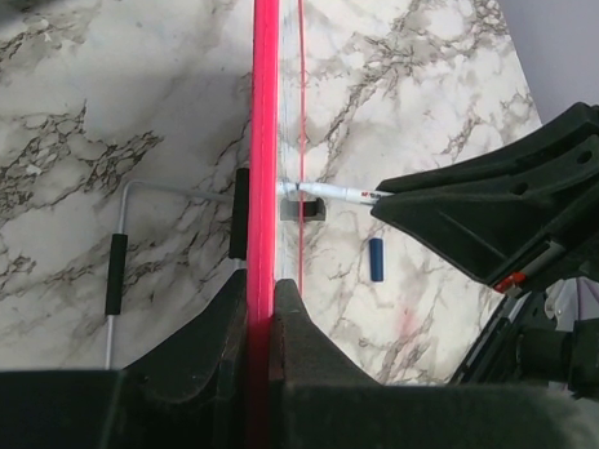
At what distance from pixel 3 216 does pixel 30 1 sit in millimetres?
137

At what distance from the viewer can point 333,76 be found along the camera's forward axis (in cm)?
48.2

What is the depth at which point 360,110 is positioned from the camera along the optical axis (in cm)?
50.3

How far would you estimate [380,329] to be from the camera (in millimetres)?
497

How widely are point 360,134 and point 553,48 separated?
1.321 ft

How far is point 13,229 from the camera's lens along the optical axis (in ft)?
0.968

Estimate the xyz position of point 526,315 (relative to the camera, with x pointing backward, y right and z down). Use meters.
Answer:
(-0.666, 0.295, 0.119)

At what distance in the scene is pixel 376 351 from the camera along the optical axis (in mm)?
490

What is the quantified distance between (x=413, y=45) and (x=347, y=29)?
0.342 feet

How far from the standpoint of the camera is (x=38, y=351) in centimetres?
29.9

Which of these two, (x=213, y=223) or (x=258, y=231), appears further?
(x=213, y=223)

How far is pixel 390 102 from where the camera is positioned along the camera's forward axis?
532mm

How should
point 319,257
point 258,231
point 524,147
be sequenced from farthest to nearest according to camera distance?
1. point 319,257
2. point 524,147
3. point 258,231

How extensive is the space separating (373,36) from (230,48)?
7.22 inches

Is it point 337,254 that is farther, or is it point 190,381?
point 337,254

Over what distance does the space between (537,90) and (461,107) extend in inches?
8.69

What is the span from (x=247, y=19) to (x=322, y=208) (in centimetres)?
16.9

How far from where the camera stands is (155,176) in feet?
1.171

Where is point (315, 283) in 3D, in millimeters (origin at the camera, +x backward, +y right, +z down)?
(-447, 14, 52)

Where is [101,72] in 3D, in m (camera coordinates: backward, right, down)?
(-0.337, -0.134, -0.103)

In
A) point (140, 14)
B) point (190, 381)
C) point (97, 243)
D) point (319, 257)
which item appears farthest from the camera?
point (319, 257)

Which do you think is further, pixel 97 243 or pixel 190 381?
pixel 97 243

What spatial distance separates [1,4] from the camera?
30.0cm
